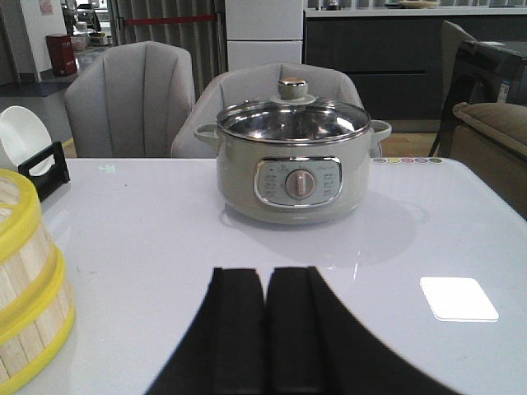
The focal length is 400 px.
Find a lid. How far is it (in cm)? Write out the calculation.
Position in the image: (249, 119)
Endpoints: (217, 125), (369, 118)
Size in pixels = sqrt((369 - 217)^2 + (125 - 118)^2) = 152 px
Real size ≈ 22.8 cm
Depth = focal length * real size / size in pixels = 400 * 22.8 / 152 = 60.0 cm
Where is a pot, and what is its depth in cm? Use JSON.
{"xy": [293, 158], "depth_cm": 53.5}
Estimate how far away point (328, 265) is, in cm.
52.3
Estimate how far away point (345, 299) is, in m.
0.462
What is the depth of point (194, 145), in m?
0.940
